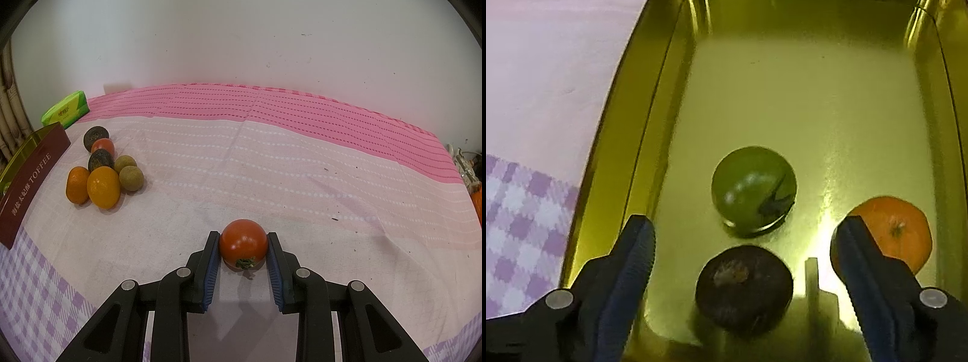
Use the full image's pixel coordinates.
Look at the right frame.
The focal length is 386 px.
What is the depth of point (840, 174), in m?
0.19
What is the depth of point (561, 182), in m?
0.20
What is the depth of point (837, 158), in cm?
19.4
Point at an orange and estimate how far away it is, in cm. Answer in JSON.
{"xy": [898, 234], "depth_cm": 14.1}
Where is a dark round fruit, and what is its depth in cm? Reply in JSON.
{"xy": [743, 288], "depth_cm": 13.9}
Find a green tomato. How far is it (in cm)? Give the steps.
Position in the image: (753, 190)
Edge pixels: (716, 210), (792, 168)
Span in the image = √((792 - 716)² + (210 - 168)²) = 87 px
Actual span ≈ 3.7 cm
Distance = focal length × actual span / span in the image = 386 × 3.7 / 87 = 16.4 cm
